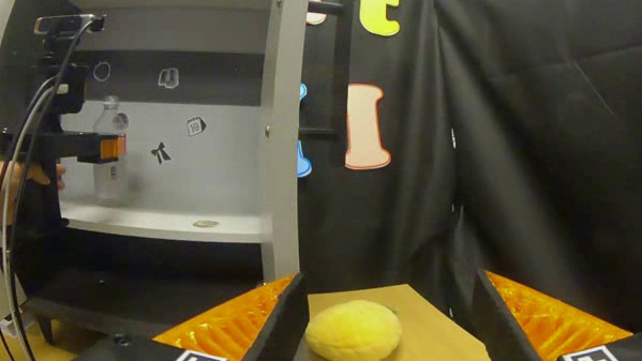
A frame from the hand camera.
The estimated depth of the spot at pixel x=415, y=10 from the camera is 110.3 centimeters.
Between the spot at pixel x=472, y=119 and the spot at pixel x=207, y=282, the one lying at greater depth is the spot at pixel x=472, y=119.
Along the camera's viewing axis, the spot at pixel x=189, y=355 is 8.4 centimeters out.
The depth of the spot at pixel x=617, y=19 is 45.1 centimeters.
By my estimate, the spot at pixel x=165, y=231 is 44.9 centimeters from the camera.
The z-distance from the camera to the spot at pixel x=407, y=147 is 107.2 centimeters.
The distance from the spot at pixel x=189, y=355 to the spot at pixel x=165, y=231 is 40.9 centimeters.
